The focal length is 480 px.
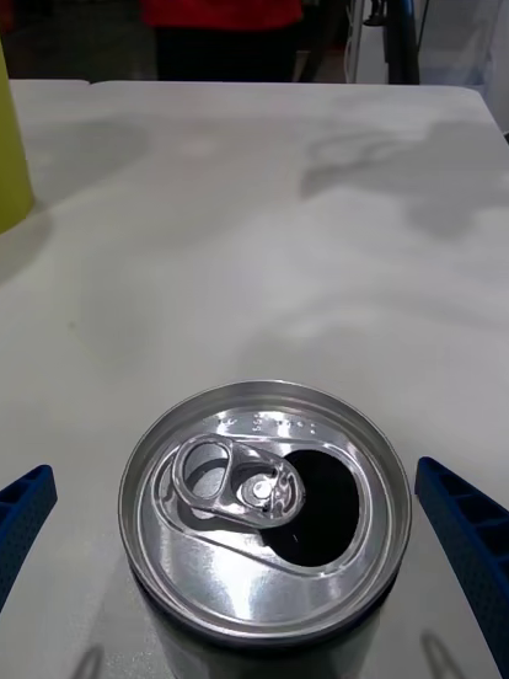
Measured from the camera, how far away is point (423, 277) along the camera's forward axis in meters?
0.327

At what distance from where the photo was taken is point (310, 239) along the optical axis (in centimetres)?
37.0

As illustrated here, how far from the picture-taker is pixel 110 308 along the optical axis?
0.307 metres

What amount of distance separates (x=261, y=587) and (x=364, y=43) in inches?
97.39

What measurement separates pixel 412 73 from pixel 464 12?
3.749ft

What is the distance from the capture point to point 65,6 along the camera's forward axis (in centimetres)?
495.8

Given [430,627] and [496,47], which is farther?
[496,47]

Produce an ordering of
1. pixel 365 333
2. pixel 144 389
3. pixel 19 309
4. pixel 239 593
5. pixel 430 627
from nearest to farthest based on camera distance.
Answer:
pixel 239 593
pixel 430 627
pixel 144 389
pixel 365 333
pixel 19 309

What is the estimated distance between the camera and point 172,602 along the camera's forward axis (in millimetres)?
74

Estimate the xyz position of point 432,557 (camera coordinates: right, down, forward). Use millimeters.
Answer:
(67, 82, 182)

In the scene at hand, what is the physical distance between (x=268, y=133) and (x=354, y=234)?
0.254 metres

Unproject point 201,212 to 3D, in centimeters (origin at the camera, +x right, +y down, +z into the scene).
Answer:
(-4.6, -10.9, 41.0)

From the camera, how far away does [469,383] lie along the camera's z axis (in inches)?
9.90

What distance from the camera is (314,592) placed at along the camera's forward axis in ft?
0.246

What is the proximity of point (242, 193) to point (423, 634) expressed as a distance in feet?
1.198

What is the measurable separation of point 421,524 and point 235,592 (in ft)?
0.459

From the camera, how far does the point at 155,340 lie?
0.925 ft

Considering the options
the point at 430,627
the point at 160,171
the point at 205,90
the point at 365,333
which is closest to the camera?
the point at 430,627

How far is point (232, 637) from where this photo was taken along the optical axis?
0.233 ft

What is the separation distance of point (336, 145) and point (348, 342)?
33.0 centimetres

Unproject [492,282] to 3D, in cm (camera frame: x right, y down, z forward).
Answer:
(15.7, -3.8, 32.1)

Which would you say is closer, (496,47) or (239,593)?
(239,593)

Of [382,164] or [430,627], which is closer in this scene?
[430,627]
